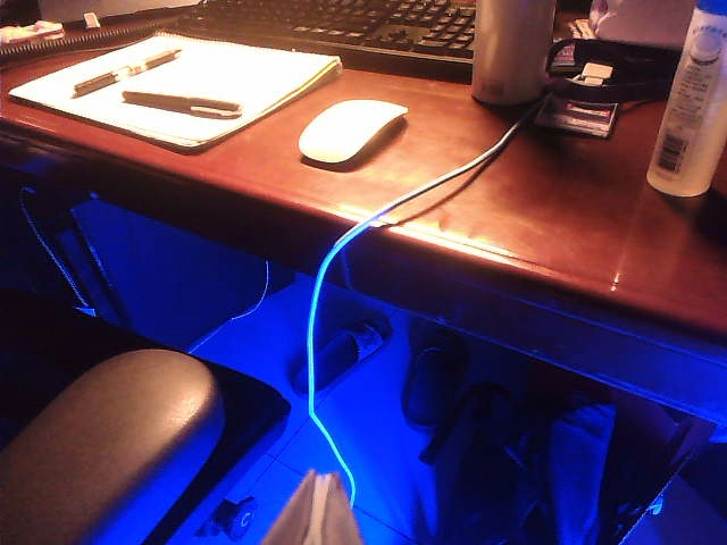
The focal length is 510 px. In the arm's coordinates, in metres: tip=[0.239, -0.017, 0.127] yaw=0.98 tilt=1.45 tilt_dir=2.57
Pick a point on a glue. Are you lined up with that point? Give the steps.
Glue: at (687, 108)
Going straight down, the gripper lands: below the image
Error right in the image ≈ 0.188 m
Error up in the image ≈ 0.253 m
Image right, in the arm's axes = (cos(yaw), sin(yaw)) = (cos(0.98), sin(0.98)) = (0.557, 0.830)
Image up, in the arm's axes = (-sin(yaw), cos(yaw)) = (-0.830, 0.557)
Move = error right · image right + error up · image up = 0.188 · (0.557, 0.830) + 0.253 · (-0.830, 0.557) = (-0.105, 0.297) m
Goal = tip + move = (0.239, -0.017) + (-0.105, 0.297) = (0.134, 0.280) m
Length of the move = √((-0.105)² + 0.297²) = 0.315 m
Lined up (within 0.02 m)? 0.315 ≥ 0.02, so no
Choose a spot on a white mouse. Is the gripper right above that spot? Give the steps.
White mouse: at (353, 127)
Going straight down, the gripper lands: below the image
Error right in the image ≈ -0.017 m
Error up in the image ≈ 0.354 m
Image right, in the arm's axes = (cos(yaw), sin(yaw)) = (cos(0.98), sin(0.98)) = (0.557, 0.830)
Image up, in the arm's axes = (-sin(yaw), cos(yaw)) = (-0.830, 0.557)
Move = error right · image right + error up · image up = -0.017 · (0.557, 0.830) + 0.354 · (-0.830, 0.557) = (-0.303, 0.183) m
Goal = tip + move = (0.239, -0.017) + (-0.303, 0.183) = (-0.064, 0.166) m
Length of the move = √((-0.303)² + 0.183²) = 0.354 m
Lined up (within 0.02 m)? 0.354 ≥ 0.02, so no
